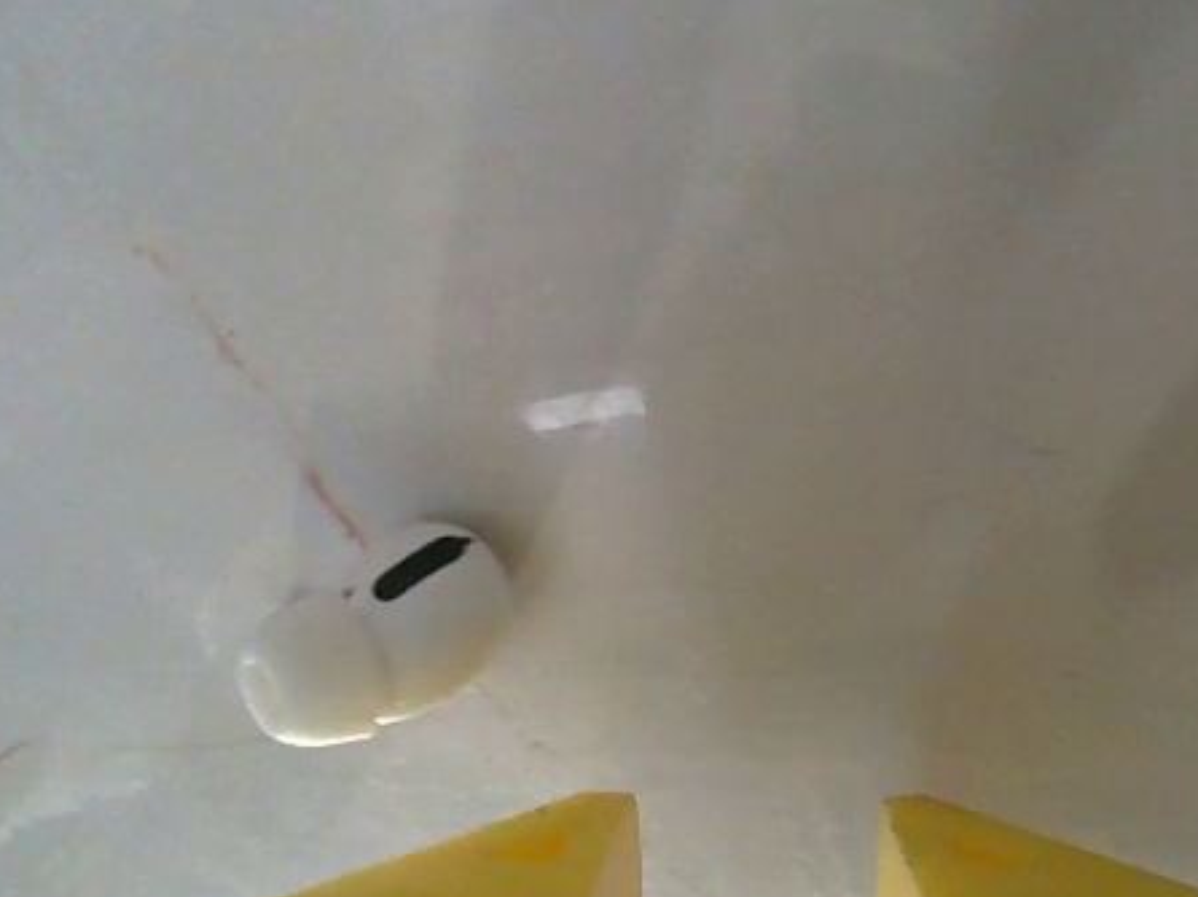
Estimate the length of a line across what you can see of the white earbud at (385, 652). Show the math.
Physical size ≈ 1.2 cm
Opposite edges: (344, 594), (424, 707)
Apparent size = √((424 - 344)² + (707 - 594)²) = 138 px
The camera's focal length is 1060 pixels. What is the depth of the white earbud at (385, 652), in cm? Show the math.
Depth = focal length × physical size / apparent size = 1060 × 1.2 / 138 = 9.2 cm
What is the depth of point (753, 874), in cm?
10.9
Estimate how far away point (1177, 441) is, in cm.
7.1
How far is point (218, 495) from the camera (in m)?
0.102
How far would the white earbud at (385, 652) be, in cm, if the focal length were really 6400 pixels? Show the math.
Depth = focal length × physical size / apparent size = 6400 × 1.2 / 138 = 55.7 cm
